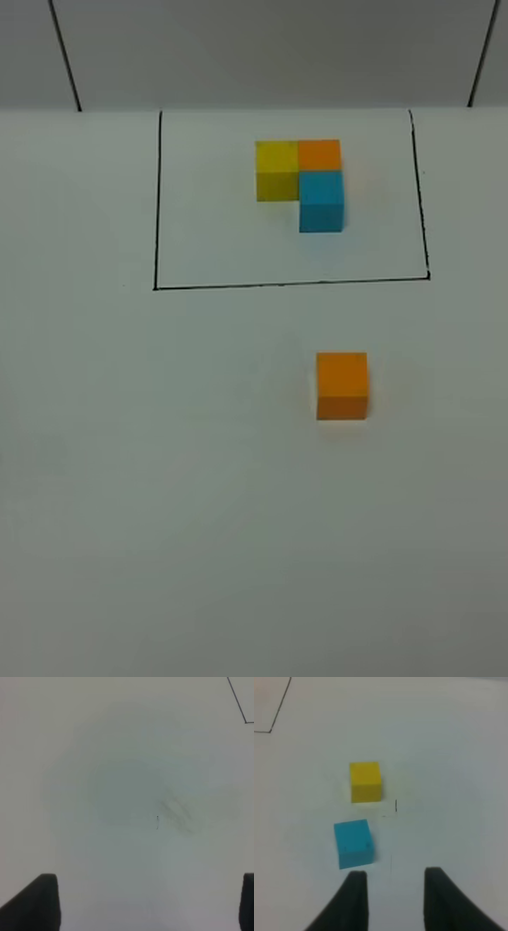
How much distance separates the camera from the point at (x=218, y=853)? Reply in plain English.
Depth: 298 mm.
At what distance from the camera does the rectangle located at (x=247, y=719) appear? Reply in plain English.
Close to 401 mm.
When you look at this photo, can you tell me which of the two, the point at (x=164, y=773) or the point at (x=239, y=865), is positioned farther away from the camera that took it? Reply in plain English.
The point at (x=164, y=773), I'd say.
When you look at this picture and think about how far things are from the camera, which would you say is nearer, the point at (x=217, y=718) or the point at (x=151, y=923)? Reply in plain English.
The point at (x=151, y=923), by the look of it.
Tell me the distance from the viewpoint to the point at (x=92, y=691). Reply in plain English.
428 mm from the camera.
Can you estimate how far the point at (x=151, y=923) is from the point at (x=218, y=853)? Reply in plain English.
Roughly 107 mm in a straight line.
